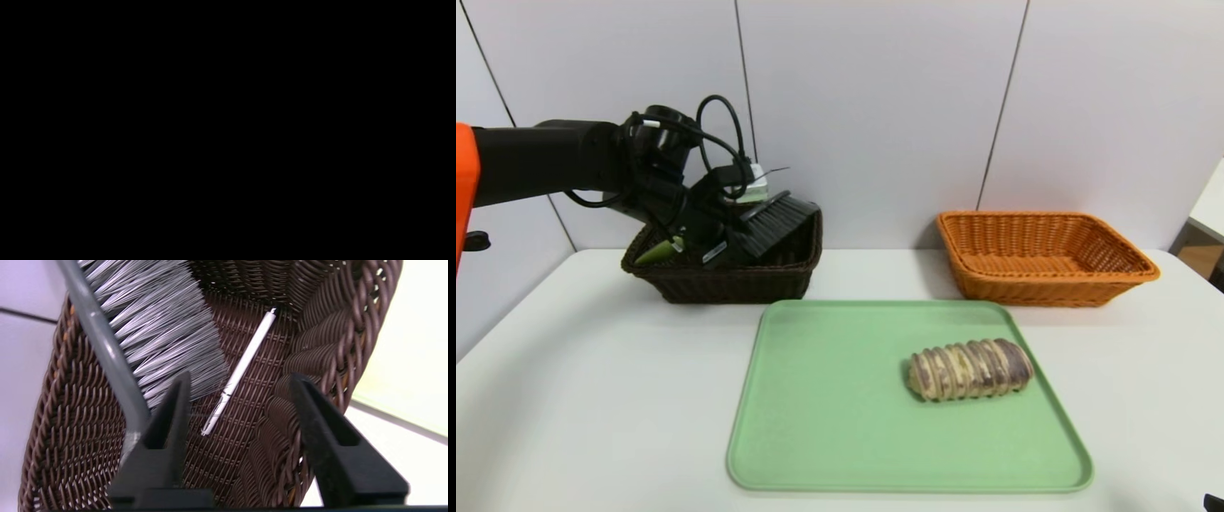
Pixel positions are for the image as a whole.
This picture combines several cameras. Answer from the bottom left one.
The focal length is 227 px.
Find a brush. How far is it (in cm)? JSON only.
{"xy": [158, 326], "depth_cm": 12.9}
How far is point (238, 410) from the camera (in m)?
0.222
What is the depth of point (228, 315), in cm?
22.5
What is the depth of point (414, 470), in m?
0.183
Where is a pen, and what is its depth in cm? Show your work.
Pixel: (241, 371)
Edge pixels: (203, 435), (275, 307)
Size in the image = √((275 - 203)² + (435 - 307)²) = 147 px
Physical size ≈ 14.3 cm
Depth = focal length · physical size / size in the image = 227 · 14.3 / 147 = 22.1 cm
